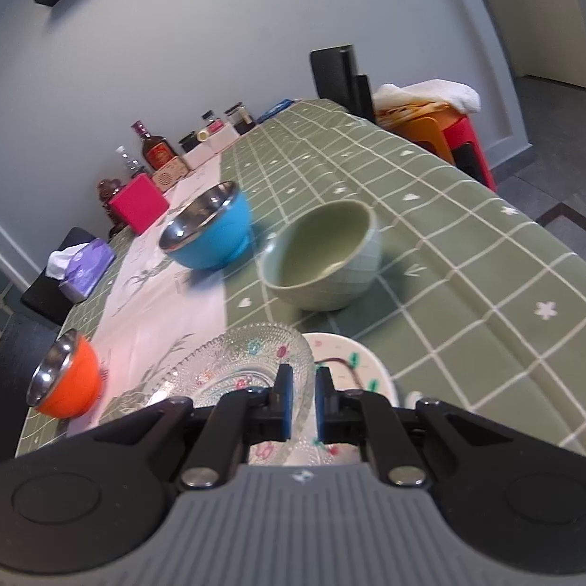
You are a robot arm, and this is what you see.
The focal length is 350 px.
In image terms, the vertical direction the orange steel-lined bowl near [68, 381] must move to reach the blue steel-lined bowl near [209, 231] is up.
toward the orange steel-lined bowl near [68, 381], the camera-relative depth direction for the white plate near [353, 356]: farther
the white plate near [353, 356] is the destination; in depth from the camera, the green ceramic bowl near [325, 257] goes closer
Pushing the blue steel-lined bowl near [209, 231] to the white plate near [353, 356] moves it, in depth from the camera, closer
Moving the green ceramic bowl near [325, 257] over to the blue steel-lined bowl near [209, 231] requires a horizontal shift in the frame to the left.
The white plate near [353, 356] is the target; the vertical direction the blue steel-lined bowl near [209, 231] needs to travel in the image is down.
